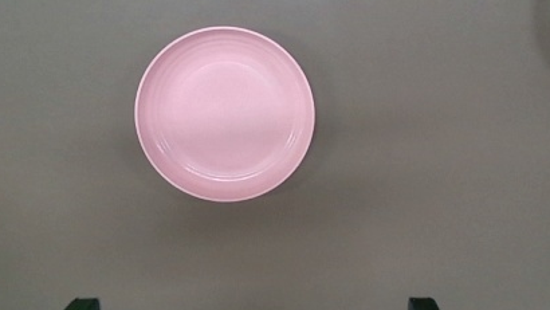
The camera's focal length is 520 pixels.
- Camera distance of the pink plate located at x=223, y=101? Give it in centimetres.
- 59.6 centimetres
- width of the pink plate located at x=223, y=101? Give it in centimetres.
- 19.7 centimetres
